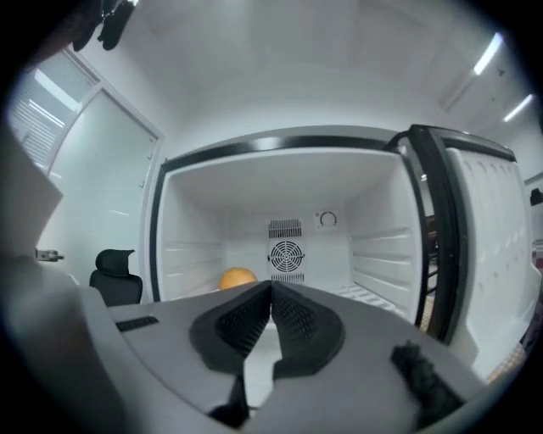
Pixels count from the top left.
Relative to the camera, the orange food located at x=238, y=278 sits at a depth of twenty-two centimetres.
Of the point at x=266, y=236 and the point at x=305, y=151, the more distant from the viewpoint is the point at x=266, y=236.
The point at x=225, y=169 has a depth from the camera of eighteen centimetres.
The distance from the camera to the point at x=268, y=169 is eighteen centimetres.
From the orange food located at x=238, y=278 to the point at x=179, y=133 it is two hundred twenty centimetres.
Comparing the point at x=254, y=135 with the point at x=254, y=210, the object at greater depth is the point at x=254, y=135.
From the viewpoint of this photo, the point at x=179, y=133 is one hundred forty-two centimetres away.
